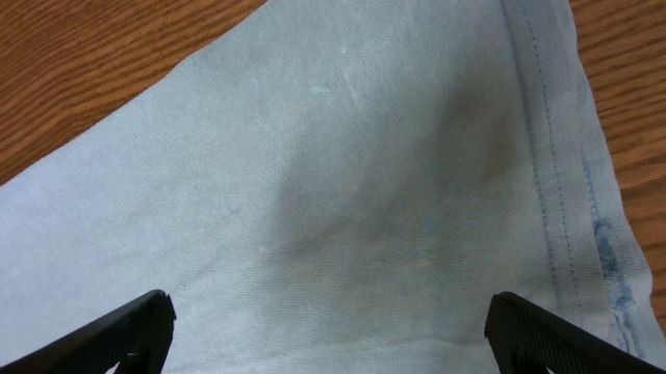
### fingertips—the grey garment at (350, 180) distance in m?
It measures 0.064 meters.

